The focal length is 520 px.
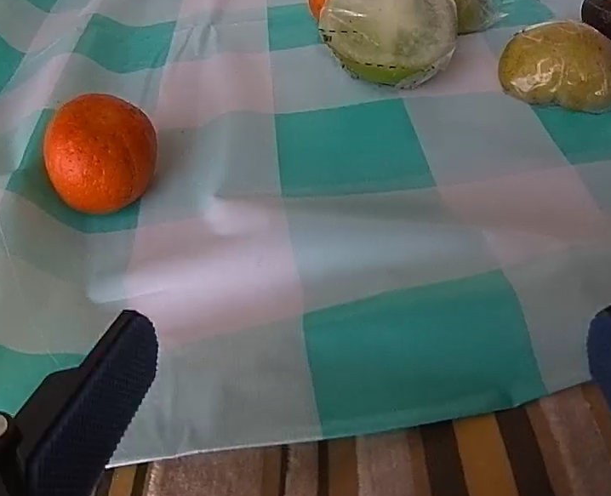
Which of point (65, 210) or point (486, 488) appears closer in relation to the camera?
point (486, 488)

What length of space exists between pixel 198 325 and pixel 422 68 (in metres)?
0.137

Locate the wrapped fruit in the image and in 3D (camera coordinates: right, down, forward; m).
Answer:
[389,27], at (0.035, -0.095, 0.210)

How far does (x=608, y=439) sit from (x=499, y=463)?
2.9 cm

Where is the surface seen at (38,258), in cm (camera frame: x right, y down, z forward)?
(-9.2, 0.6, 16.5)

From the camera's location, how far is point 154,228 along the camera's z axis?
0.186 m

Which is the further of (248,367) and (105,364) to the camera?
(248,367)

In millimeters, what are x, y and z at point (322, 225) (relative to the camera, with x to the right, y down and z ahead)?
(5, -7, 169)

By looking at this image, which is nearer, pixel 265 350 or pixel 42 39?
pixel 265 350

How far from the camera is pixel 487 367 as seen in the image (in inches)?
5.04

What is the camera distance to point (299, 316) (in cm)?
14.9

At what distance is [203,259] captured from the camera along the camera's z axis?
0.171 m

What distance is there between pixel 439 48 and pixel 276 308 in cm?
13.2

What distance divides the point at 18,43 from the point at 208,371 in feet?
0.914

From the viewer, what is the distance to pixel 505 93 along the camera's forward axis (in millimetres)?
222

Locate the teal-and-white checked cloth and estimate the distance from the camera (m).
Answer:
(344,154), 0.204 m

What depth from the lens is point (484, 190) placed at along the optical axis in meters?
0.185

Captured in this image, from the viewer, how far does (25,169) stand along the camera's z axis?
180 millimetres

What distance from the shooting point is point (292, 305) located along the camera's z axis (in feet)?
0.504
